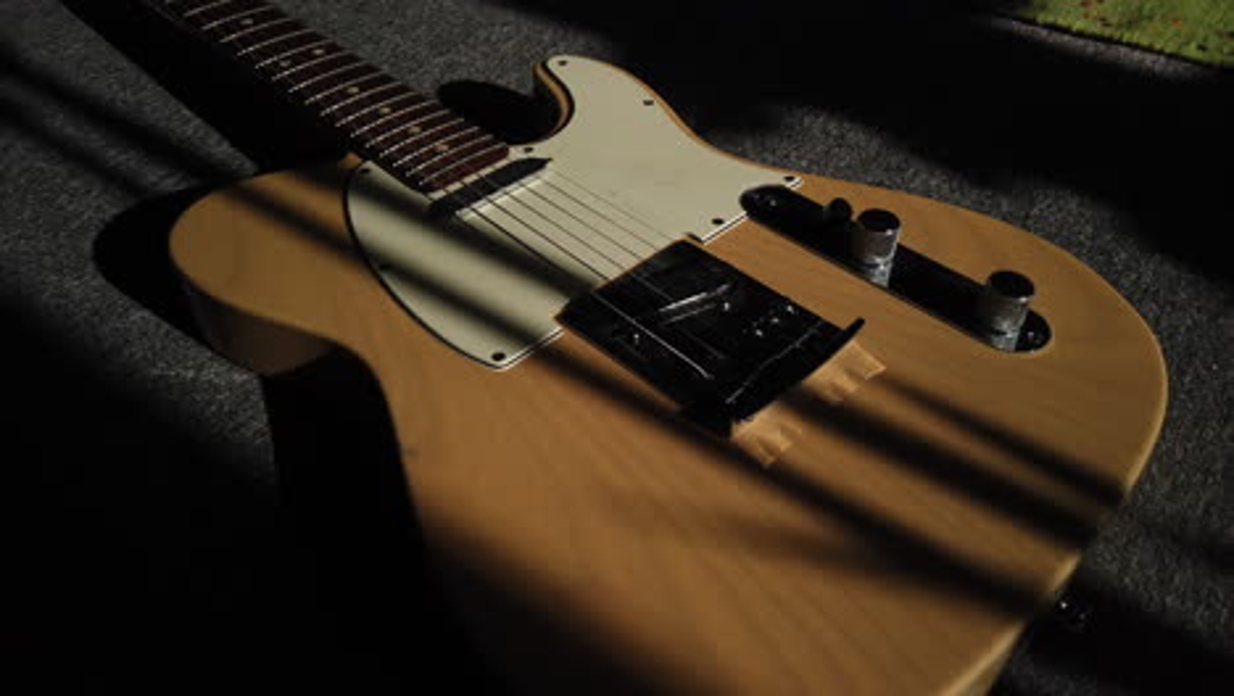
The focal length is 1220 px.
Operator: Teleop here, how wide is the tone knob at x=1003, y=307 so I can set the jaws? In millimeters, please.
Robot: 17 millimeters
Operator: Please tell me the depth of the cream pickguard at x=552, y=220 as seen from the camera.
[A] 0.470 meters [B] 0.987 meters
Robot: A
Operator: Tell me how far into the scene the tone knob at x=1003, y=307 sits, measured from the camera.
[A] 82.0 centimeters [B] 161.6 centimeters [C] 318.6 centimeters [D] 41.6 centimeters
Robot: D
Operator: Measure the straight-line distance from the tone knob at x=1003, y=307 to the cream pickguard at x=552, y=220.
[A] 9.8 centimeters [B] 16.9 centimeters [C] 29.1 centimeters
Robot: B
